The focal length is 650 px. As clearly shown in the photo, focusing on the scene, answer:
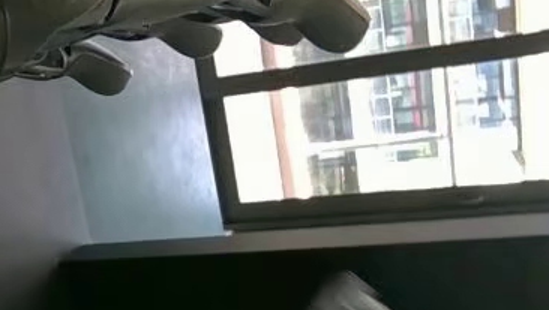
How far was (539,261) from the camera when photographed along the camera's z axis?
0.325 m

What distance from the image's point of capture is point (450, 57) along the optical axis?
1950 millimetres

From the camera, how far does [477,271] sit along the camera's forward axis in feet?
1.091

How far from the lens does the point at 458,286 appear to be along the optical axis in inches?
13.24

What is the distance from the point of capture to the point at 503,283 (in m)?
0.331

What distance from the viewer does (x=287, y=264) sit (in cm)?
35.6

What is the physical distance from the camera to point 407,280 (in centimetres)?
34.2

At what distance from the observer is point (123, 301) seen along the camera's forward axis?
38.4cm

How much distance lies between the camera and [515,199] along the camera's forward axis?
77.25 inches
